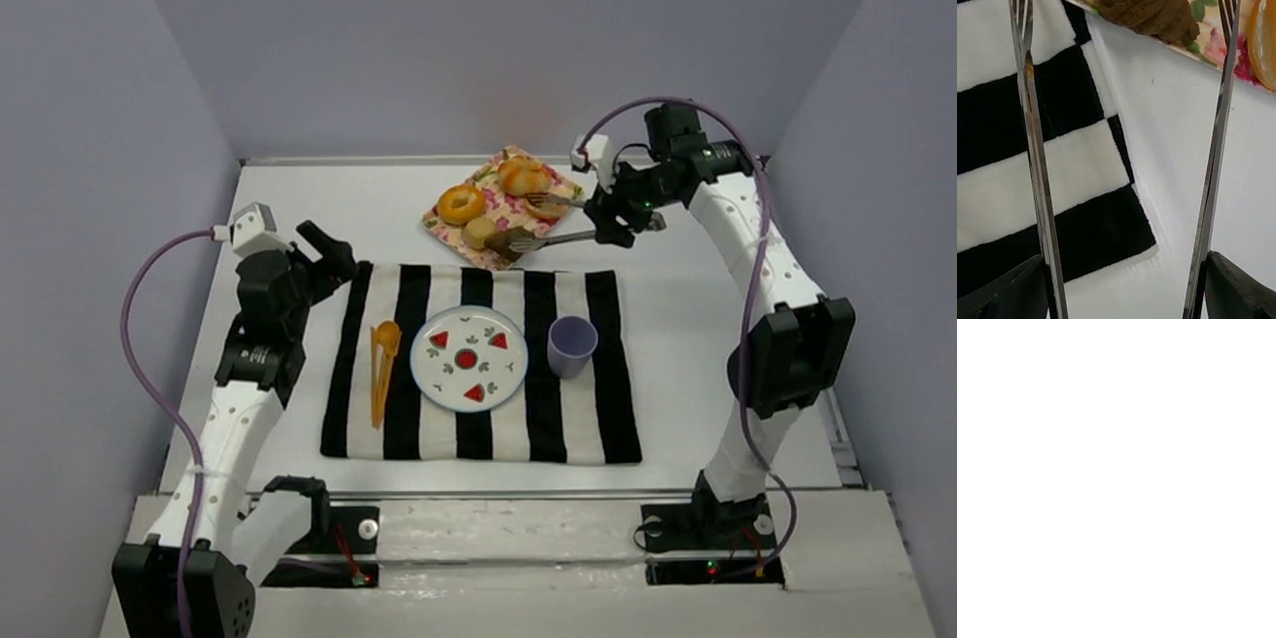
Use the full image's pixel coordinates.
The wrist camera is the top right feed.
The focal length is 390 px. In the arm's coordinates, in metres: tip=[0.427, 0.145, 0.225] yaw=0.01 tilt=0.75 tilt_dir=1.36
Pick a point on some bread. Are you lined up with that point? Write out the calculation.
Bread: pixel (1144, 4)
Spot straight below the gripper: (1092, 202)
Error right in the image ≈ 0.033 m
Error up in the image ≈ 0.140 m
Image right, in the arm's axes = (cos(yaw), sin(yaw)) = (cos(0.01), sin(0.01)) = (1.000, 0.010)
Image up, in the arm's axes = (-sin(yaw), cos(yaw)) = (-0.010, 1.000)
Move = error right × image right + error up × image up = 0.033 × (1.000, 0.010) + 0.140 × (-0.010, 1.000) = (0.032, 0.140) m
Target = tip + move = (0.427, 0.145) + (0.032, 0.140) = (0.459, 0.285) m
Distance to move = √(0.032² + 0.140²) = 0.144 m
Lined up (within 0.02 m)? 0.144 ≥ 0.02, so no
